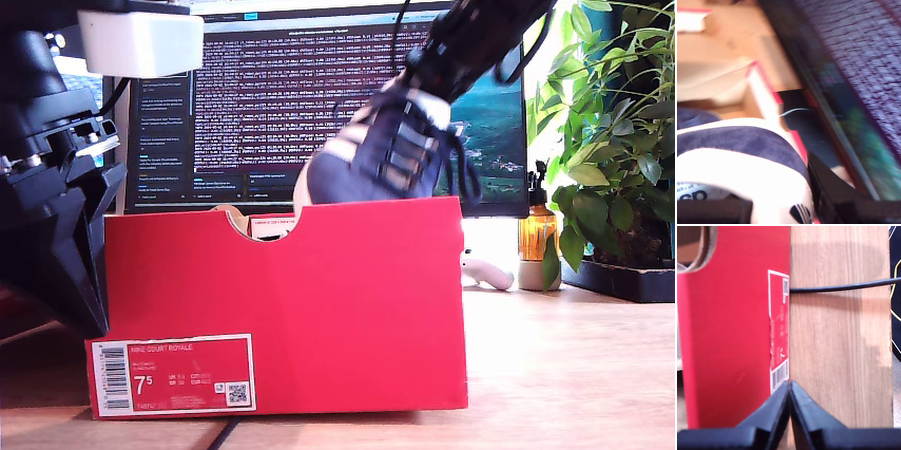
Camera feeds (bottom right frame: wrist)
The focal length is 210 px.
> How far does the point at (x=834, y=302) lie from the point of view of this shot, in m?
~0.171 metres
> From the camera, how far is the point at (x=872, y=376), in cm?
~16.8 centimetres
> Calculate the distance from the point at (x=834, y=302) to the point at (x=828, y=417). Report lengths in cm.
~10.6 centimetres
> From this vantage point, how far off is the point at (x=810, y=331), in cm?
~18.1 centimetres
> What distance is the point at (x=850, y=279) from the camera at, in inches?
~6.5 inches
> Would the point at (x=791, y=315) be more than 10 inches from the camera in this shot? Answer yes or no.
no
